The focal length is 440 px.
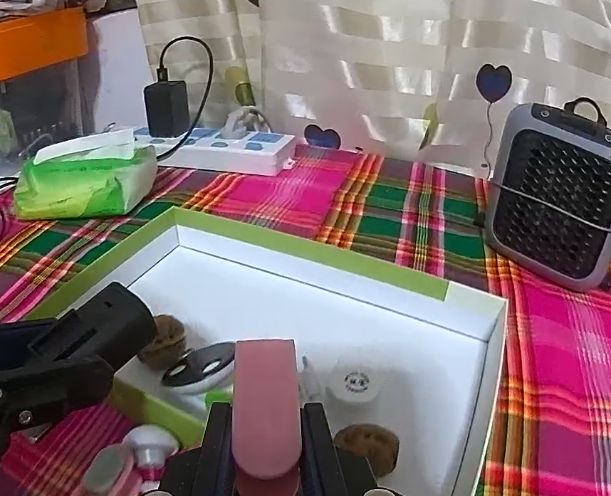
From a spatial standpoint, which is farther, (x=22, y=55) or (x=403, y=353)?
(x=22, y=55)

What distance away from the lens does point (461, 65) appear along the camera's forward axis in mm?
420

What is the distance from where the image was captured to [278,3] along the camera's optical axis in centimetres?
44.1

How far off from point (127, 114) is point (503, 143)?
541mm

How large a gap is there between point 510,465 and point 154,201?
1.214ft

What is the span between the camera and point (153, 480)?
0.163m

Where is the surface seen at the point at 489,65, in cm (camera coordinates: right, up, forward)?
(19.9, 20.0, 41.3)

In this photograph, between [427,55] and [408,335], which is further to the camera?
[427,55]

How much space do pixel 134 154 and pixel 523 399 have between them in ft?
1.238

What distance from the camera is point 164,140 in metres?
0.496

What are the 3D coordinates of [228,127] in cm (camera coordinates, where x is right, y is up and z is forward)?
(-8.6, 14.2, 49.1)

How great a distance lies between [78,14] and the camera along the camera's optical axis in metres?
0.498

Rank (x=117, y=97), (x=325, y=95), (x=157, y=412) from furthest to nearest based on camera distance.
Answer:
(x=117, y=97)
(x=325, y=95)
(x=157, y=412)

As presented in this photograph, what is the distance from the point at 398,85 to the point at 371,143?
86 mm

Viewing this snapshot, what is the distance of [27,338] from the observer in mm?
137

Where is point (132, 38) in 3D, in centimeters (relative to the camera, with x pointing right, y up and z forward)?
(-24.1, 31.7, 55.6)

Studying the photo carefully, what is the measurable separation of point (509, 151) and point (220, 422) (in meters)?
0.304

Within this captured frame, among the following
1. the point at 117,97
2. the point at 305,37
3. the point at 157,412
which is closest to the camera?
the point at 157,412

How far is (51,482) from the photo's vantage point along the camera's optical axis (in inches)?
6.32

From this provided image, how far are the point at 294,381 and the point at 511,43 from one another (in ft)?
1.443

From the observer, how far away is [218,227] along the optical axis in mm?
308

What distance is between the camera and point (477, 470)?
148 millimetres

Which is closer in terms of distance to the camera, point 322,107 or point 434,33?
point 434,33
